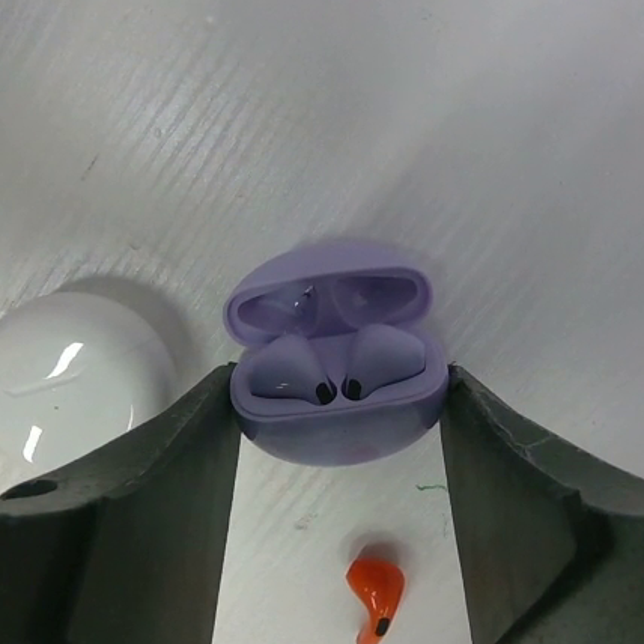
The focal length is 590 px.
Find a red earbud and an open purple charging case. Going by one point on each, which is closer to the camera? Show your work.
Red earbud: at (375, 598), depth ~ 15.8 cm
Open purple charging case: at (337, 441), depth ~ 12.8 cm
Compare the depths: 12.8 < 15.8
Closer: open purple charging case
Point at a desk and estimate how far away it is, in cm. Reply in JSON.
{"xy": [592, 175], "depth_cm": 13.8}
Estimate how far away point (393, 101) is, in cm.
13.6
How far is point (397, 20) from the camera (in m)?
0.131
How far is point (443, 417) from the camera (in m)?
0.141
